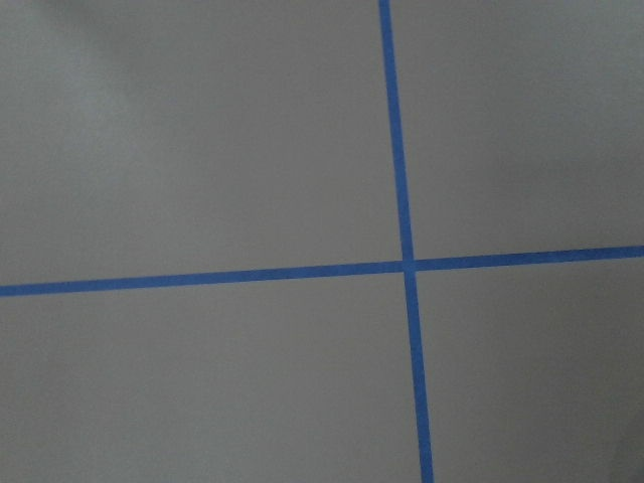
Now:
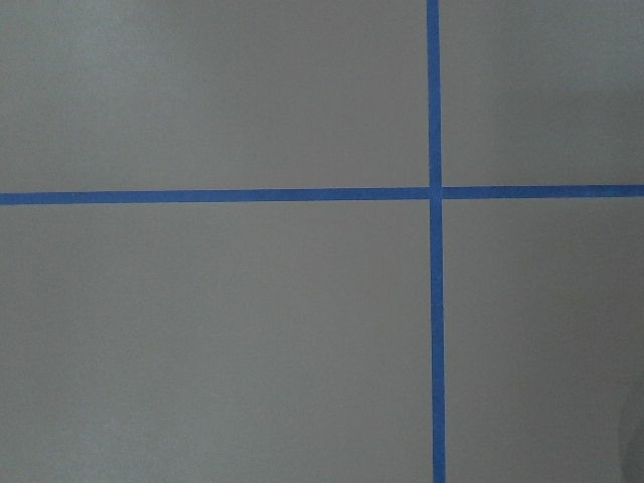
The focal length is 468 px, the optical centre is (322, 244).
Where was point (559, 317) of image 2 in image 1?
[537, 380]
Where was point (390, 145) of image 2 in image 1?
[363, 222]
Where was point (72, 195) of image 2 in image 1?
[64, 286]
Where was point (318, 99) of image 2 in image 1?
[292, 183]
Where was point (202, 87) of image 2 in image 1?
[184, 177]
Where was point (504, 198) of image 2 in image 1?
[474, 267]
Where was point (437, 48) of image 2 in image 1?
[400, 130]
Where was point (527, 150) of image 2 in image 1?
[492, 220]
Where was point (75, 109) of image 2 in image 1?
[65, 204]
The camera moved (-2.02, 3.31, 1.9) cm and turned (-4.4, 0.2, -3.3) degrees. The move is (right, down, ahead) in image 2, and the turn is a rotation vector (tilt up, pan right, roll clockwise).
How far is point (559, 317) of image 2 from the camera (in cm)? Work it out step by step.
Match in image 1: (537, 380)
Lens distortion: small
Corrected for the turn = (537, 380) rotated by (4.4, -0.2, 3.3) degrees = (524, 353)
Parallax in y = 353 − 317 = 36 px
Pixels from centre = 353 − 244 = 109 px
Depth = (focal length × move down − pixels from centre × move ahead) ÷ parallax = (468 × 3.31 − 109 × 1.9) ÷ 36 = (1549.08 − 207.1) ÷ 36 = 1341.98 ÷ 36 = 37.3 cm
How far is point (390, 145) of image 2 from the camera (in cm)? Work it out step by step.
Match in image 1: (363, 222)
Lens distortion: small
Corrected for the turn = (363, 222) rotated by (4.4, -0.2, 3.3) degrees = (364, 188)
Parallax in y = 188 − 145 = 43 px
Pixels from centre = 188 − 244 = -56 px
Depth = (focal length × move down − pixels from centre × move ahead) ÷ parallax = (468 × 3.31 − (-56) × 1.9) ÷ 43 = (1549.08 − (-106.4)) ÷ 43 = 1655.48 ÷ 43 = 38.5 cm
